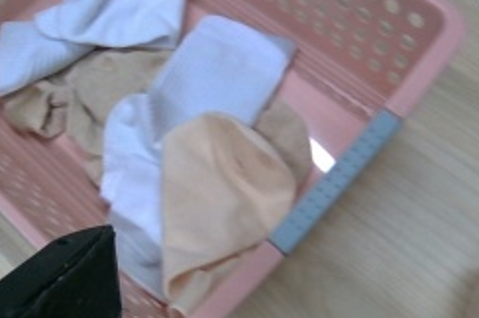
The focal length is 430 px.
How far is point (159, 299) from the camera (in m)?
0.235
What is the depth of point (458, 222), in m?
0.257
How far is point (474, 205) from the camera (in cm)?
26.0
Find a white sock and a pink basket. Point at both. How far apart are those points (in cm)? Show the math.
White sock: at (118, 12), depth ≈ 29.4 cm
Pink basket: at (375, 32), depth ≈ 24.4 cm
Difference across the image ≈ 17.0 cm
Depth difference = 29.4 − 24.4 = 5.0 cm
Distance = √(difference across the image² + depth difference²) = √(17.0² + 5.0²) = 17.7 cm
